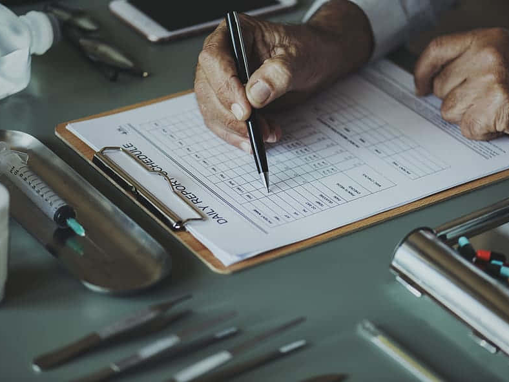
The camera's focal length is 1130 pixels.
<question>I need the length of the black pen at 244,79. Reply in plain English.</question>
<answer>Maybe 141 millimetres.</answer>
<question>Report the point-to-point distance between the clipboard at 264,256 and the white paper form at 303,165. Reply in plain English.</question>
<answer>I get 119 millimetres.</answer>
